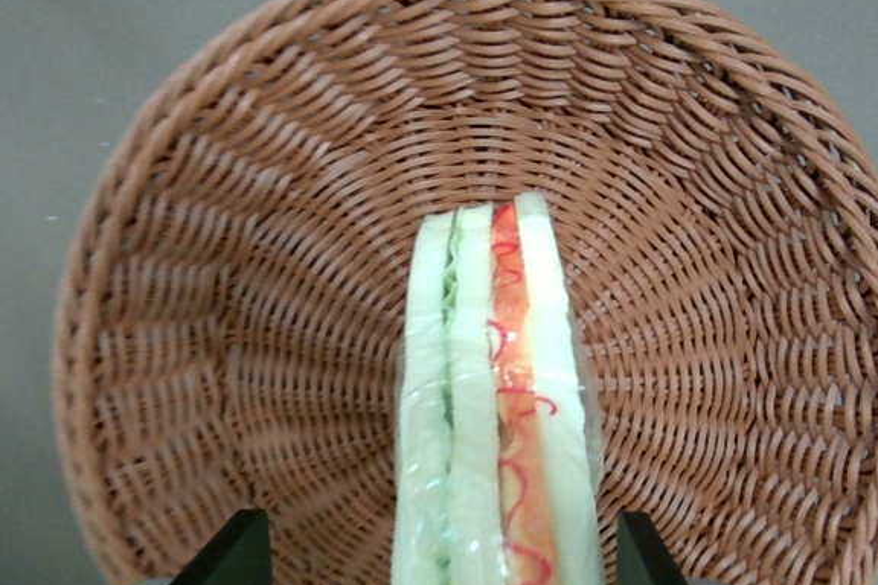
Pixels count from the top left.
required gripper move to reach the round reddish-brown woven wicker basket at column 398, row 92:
left 0.9 in / up 5.1 in / forward 3.1 in
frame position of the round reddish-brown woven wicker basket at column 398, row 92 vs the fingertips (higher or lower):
higher
